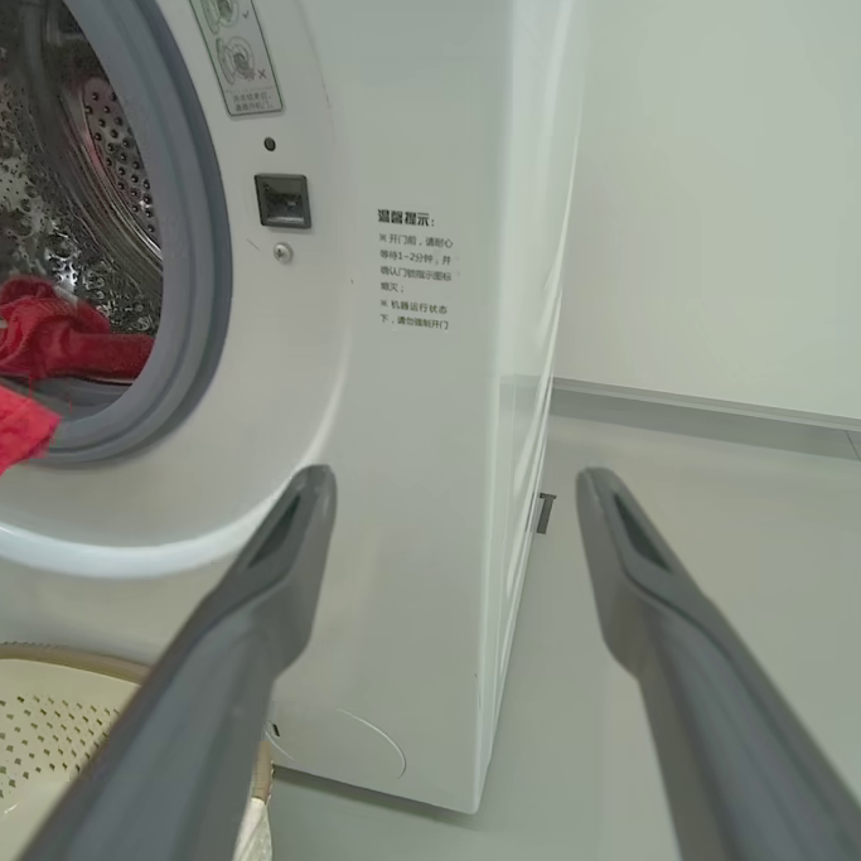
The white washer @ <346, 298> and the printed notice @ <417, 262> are 0.037 m apart.
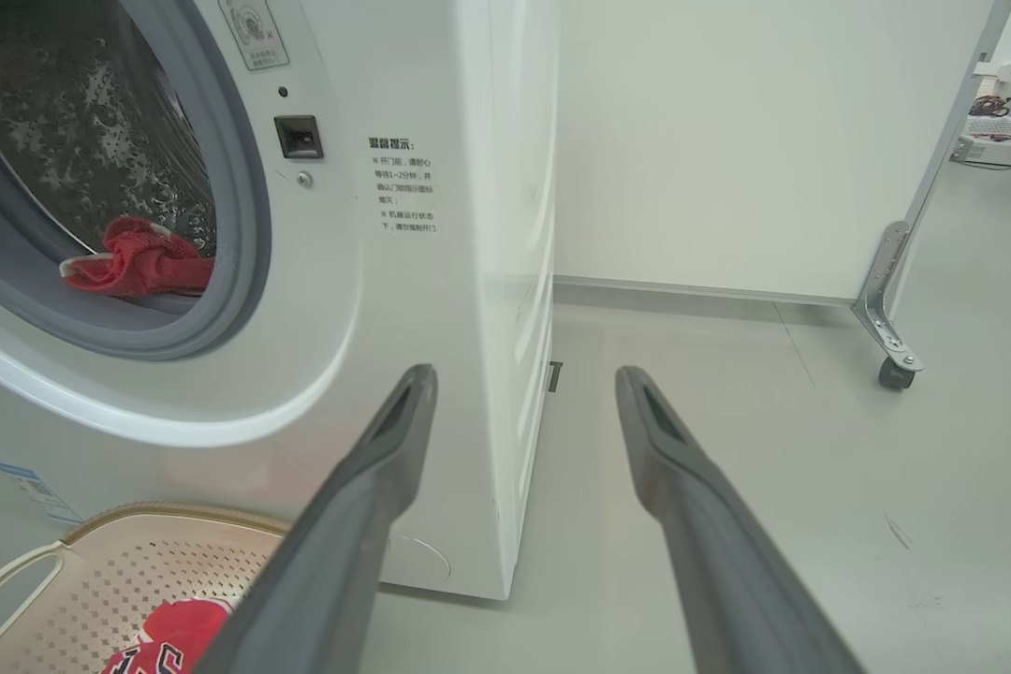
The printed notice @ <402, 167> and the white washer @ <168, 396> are 0.303 m apart.
